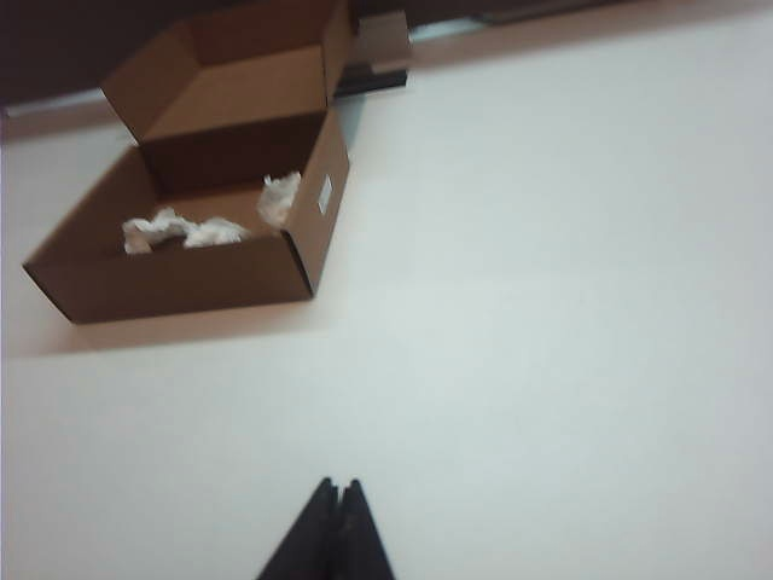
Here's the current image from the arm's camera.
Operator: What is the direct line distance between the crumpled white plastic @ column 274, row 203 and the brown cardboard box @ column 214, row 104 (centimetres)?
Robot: 19.0
